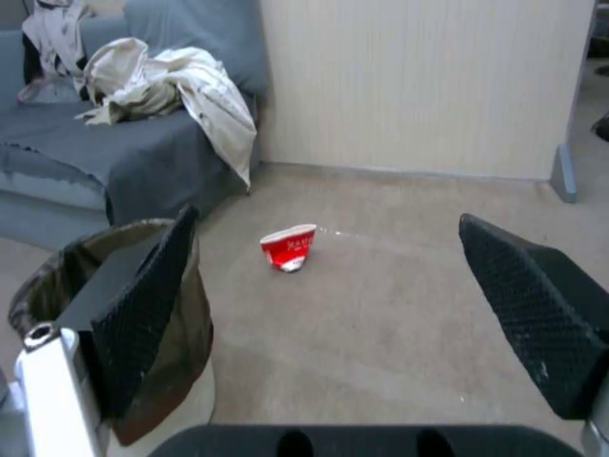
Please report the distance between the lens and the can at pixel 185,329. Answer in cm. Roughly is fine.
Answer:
46 cm
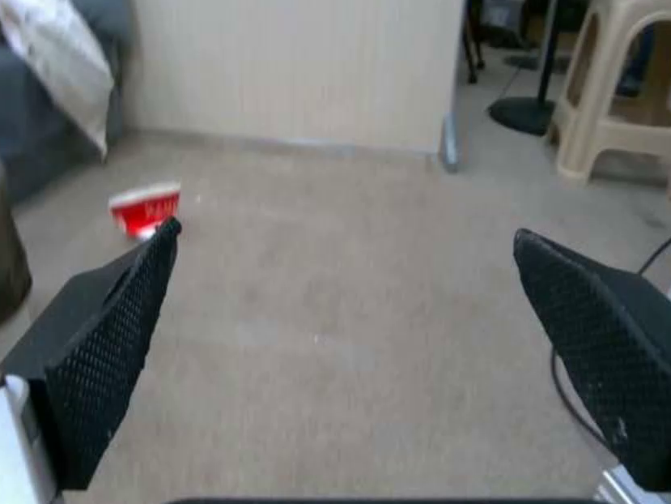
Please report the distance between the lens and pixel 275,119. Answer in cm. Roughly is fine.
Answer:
140 cm
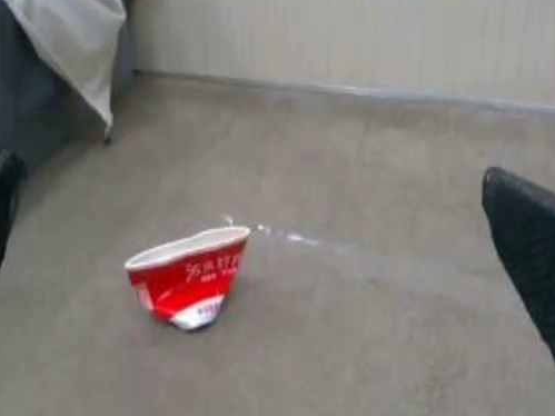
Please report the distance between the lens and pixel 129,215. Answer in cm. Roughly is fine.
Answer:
87 cm
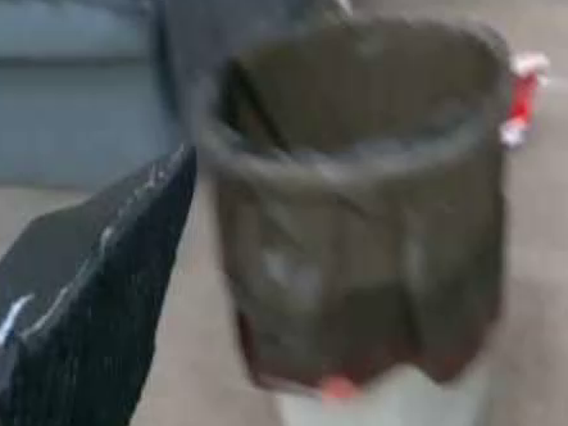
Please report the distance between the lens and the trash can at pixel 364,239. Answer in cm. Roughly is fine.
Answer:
39 cm
